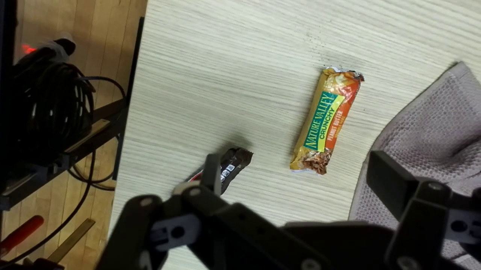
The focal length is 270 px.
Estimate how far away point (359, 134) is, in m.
0.33
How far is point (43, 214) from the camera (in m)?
1.21
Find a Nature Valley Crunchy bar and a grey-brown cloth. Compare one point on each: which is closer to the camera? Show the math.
Nature Valley Crunchy bar: pixel (339, 81), depth ≈ 29.1 cm
Grey-brown cloth: pixel (430, 137), depth ≈ 33.1 cm
Comparison: 29.1 < 33.1
Closer to the camera: Nature Valley Crunchy bar
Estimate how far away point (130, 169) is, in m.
0.34
